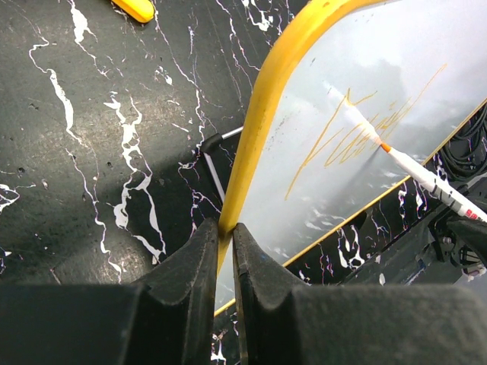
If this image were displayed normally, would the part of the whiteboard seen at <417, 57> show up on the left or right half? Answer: right
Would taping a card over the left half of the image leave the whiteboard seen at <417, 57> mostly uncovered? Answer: yes
